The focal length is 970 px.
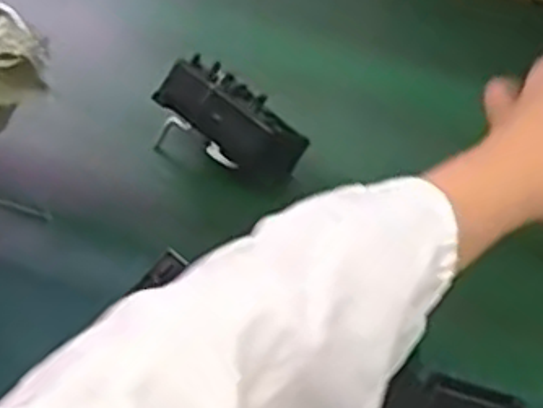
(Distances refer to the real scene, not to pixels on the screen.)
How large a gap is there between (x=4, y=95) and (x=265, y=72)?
54.9 centimetres

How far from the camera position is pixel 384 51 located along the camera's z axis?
99.4 cm

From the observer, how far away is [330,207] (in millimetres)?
454

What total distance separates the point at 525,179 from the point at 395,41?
0.517 m

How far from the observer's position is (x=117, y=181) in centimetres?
76.7

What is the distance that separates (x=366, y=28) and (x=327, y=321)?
626 millimetres

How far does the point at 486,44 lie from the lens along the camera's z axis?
0.957m

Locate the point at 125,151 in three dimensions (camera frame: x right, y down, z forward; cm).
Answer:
(-11.5, -4.1, 76.8)

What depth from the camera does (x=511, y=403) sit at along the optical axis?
0.588 metres

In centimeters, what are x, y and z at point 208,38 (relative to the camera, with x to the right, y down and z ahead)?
(-6.7, -17.6, 104.3)

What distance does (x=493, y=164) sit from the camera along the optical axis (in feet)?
1.620

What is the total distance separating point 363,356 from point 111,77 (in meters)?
0.698

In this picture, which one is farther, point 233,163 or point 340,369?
point 233,163

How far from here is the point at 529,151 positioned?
49.9 cm

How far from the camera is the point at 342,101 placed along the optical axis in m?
1.033

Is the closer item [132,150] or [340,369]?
[340,369]

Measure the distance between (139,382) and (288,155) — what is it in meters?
0.373

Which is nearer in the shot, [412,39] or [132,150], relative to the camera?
[132,150]

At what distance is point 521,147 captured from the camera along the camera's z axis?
1.643ft

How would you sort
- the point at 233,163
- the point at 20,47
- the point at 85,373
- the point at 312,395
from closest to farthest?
the point at 85,373 < the point at 312,395 < the point at 20,47 < the point at 233,163

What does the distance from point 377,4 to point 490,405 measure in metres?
0.503

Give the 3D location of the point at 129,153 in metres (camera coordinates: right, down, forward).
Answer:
(-0.112, -0.040, 0.767)

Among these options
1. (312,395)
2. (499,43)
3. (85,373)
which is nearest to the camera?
(85,373)
